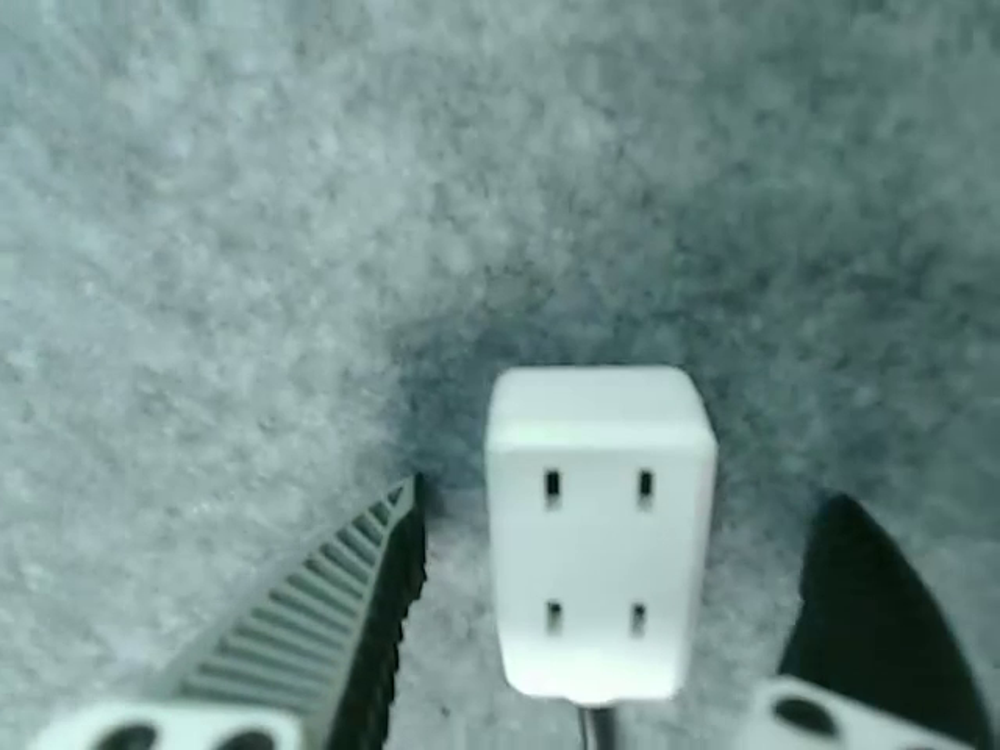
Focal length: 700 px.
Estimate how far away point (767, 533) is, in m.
0.118
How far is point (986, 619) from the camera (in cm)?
11.8
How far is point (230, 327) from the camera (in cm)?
11.7
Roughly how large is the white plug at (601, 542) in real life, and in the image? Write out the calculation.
Real size ≈ 5.2 cm
Edge pixels: (601, 367), (601, 703)
Apparent size = 703 - 367 = 336 px
